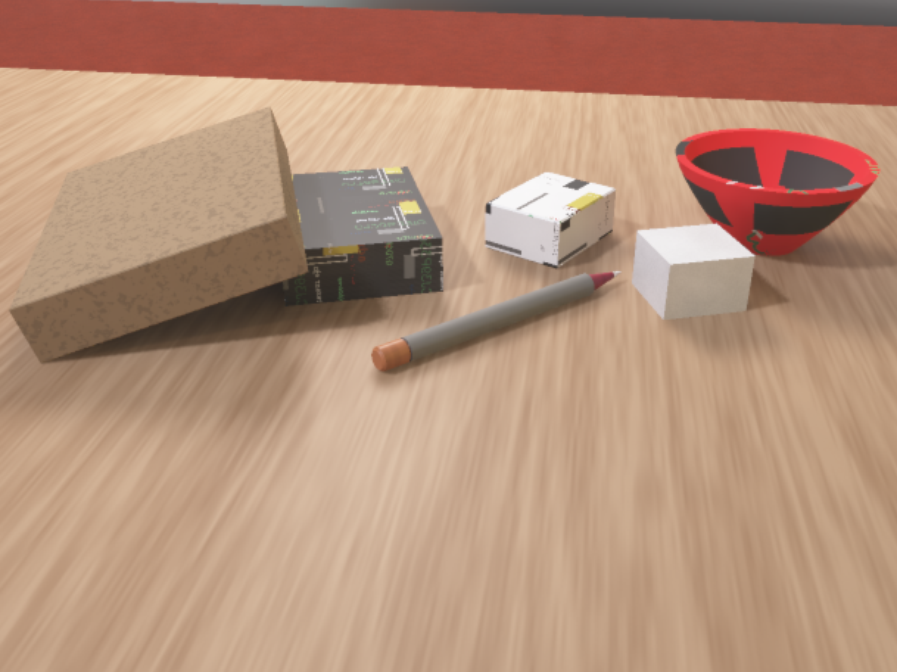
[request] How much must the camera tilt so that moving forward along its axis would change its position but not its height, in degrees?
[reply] Around 30°
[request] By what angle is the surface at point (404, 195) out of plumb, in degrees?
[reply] Around 90°
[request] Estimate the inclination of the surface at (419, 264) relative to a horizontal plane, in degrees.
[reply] Around 90°
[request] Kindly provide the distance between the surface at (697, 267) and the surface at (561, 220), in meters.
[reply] Around 0.066 metres
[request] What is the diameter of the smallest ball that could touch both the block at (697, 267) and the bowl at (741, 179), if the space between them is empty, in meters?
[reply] Around 0.012 metres
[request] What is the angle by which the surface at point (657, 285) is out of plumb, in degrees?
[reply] Around 0°
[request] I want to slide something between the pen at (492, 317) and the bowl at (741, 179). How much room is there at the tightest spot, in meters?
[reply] Around 0.051 metres
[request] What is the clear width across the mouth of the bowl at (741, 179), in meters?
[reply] Around 0.079 metres
